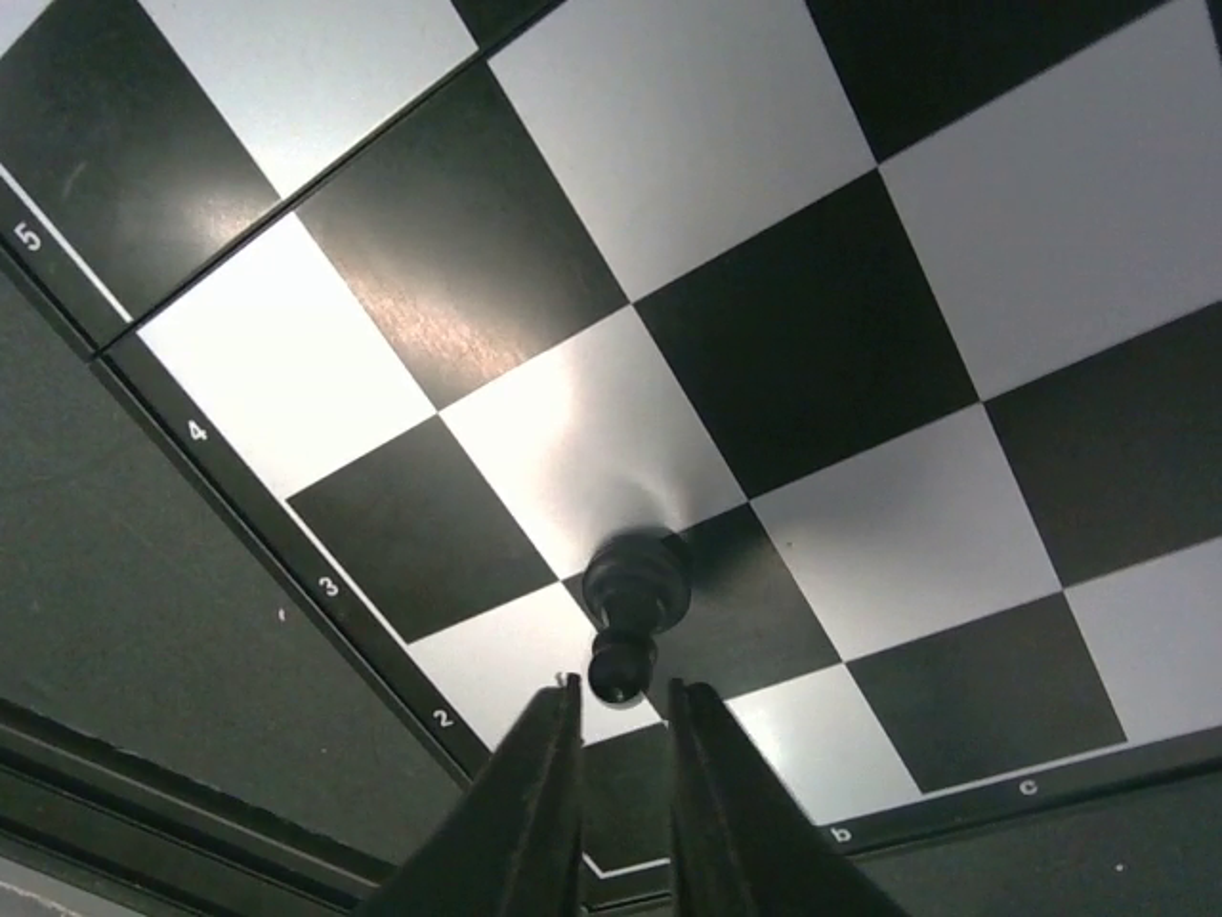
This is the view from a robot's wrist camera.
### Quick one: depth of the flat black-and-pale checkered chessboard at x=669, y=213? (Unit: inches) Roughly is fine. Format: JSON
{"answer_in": 3}

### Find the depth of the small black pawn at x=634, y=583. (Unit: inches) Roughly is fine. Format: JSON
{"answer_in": 4}

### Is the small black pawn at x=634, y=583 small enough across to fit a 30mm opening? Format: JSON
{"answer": true}

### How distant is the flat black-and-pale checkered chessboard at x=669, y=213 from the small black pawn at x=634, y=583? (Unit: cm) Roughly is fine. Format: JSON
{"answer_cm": 5}

